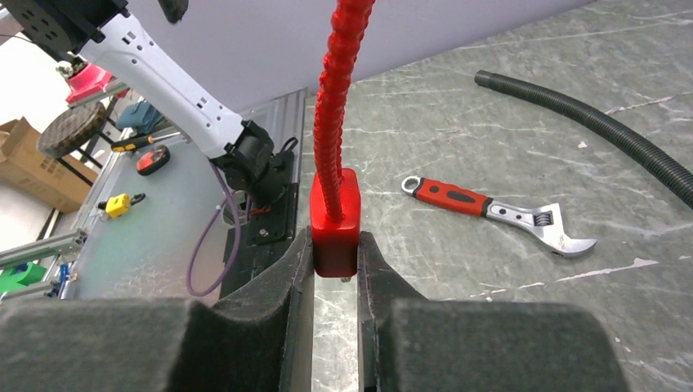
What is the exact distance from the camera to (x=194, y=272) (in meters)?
0.590

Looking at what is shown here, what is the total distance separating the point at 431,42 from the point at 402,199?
0.381 m

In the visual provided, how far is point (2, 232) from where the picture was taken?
2.194 m

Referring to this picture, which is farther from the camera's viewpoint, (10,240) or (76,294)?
(10,240)

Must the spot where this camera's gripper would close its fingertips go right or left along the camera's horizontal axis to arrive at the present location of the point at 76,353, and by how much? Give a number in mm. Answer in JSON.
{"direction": "left", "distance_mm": 19}

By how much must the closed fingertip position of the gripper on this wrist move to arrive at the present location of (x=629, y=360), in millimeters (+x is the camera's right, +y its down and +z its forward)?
(268, 139, 184)

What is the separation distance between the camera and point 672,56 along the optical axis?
0.521 meters

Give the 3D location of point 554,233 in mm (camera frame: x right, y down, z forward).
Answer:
(236, 46, 413)

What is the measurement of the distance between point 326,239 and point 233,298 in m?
0.050

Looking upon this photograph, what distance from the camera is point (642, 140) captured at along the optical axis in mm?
435

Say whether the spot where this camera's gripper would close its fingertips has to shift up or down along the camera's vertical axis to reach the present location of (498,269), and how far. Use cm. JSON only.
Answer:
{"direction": "down", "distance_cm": 7.1}

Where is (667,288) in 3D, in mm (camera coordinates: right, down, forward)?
(319, 96, 356)

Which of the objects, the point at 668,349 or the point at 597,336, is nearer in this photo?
the point at 597,336

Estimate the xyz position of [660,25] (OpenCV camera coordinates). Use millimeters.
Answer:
(492, -270, 562)

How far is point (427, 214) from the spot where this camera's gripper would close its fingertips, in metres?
0.374

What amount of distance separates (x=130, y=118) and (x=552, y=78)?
0.996 m

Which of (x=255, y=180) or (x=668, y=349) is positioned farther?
(x=255, y=180)

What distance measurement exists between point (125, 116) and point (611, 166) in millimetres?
1099

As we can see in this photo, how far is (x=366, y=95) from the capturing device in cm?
72.1

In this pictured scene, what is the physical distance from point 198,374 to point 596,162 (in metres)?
0.545

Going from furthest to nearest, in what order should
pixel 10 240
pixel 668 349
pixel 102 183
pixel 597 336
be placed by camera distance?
pixel 10 240 > pixel 102 183 > pixel 668 349 > pixel 597 336

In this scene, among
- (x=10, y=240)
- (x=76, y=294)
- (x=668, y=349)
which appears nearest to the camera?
(x=668, y=349)

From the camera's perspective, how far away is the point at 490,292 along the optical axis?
0.413m

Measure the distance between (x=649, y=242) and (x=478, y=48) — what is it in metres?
0.459

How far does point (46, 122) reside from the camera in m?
2.524

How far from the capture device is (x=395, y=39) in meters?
0.717

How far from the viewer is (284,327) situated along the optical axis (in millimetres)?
65
